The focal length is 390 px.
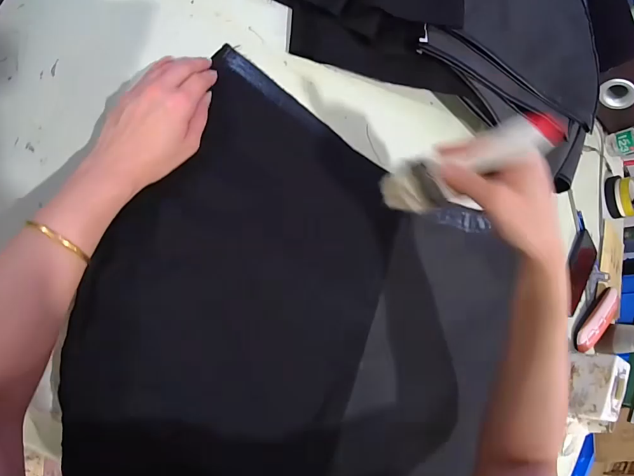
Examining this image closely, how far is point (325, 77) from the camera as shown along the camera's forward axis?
41.9 cm

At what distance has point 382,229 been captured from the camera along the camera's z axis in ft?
1.367

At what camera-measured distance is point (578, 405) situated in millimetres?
518

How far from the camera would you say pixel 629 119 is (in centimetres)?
69.1

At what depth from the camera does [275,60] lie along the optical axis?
1.284 feet

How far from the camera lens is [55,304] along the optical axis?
0.721 ft

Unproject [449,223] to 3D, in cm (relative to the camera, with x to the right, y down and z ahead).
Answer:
(16.1, -1.6, 45.6)

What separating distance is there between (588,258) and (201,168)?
0.711 metres

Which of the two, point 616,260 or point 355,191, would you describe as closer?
point 355,191

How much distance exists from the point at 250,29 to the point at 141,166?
0.208 m

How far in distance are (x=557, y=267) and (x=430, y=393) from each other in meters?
0.218

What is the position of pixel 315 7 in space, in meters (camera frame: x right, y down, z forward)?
(0.002, -0.261, 0.388)

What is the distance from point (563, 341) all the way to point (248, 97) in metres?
0.375

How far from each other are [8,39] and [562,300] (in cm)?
56.7

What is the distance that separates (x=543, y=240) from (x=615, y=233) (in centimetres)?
68.1

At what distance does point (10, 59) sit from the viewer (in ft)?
0.858

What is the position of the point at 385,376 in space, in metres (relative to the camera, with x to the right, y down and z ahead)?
(0.073, 0.148, 0.393)

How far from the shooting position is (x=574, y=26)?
44.8cm

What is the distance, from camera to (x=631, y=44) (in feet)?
1.762
